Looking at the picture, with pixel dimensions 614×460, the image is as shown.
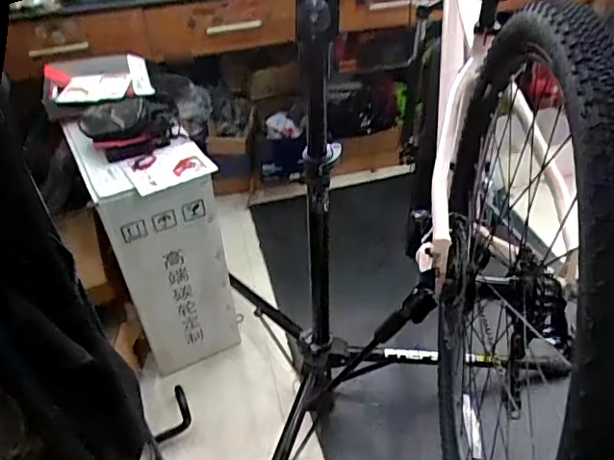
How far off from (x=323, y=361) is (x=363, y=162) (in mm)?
1105

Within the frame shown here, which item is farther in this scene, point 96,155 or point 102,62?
point 102,62

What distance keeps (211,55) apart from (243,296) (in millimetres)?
885

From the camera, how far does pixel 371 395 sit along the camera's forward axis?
1538 millimetres

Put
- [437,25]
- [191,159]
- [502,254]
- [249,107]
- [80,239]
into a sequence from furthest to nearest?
[249,107] → [80,239] → [191,159] → [437,25] → [502,254]

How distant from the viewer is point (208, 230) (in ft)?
4.545

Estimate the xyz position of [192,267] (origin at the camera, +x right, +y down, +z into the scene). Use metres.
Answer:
(-0.305, 0.099, 1.430)

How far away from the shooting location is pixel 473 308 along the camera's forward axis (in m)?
0.667

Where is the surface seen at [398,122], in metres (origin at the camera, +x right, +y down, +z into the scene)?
(0.384, -0.448, 2.236)

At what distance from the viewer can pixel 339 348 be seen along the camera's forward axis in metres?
1.397

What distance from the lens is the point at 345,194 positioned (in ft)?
7.945

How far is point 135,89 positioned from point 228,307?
26.29 inches

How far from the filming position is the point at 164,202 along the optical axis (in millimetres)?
1253

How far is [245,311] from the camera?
1.771 m

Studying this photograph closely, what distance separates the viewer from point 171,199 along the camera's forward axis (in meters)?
1.259

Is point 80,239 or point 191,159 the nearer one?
point 191,159

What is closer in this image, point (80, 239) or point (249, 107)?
point (80, 239)

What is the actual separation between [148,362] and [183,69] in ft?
3.558

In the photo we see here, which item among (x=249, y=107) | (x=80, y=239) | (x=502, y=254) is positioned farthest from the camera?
(x=249, y=107)

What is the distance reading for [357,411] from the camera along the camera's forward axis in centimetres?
151.1

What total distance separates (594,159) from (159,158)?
3.546 feet

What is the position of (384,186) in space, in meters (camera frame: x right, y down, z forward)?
(0.348, -0.197, 2.403)

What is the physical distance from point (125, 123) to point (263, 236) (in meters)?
1.129
